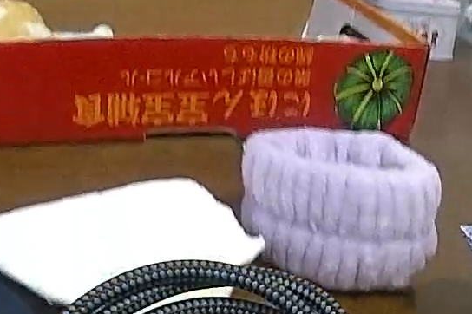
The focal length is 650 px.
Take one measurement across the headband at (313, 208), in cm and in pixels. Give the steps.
Real span ≈ 8.8 cm
Edge pixels: (241, 203), (437, 217)
Apparent span = √((437 - 241)² + (217 - 203)²) = 196 px
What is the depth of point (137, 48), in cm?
37.7
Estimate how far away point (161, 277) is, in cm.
16.5
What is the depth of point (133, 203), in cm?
27.5
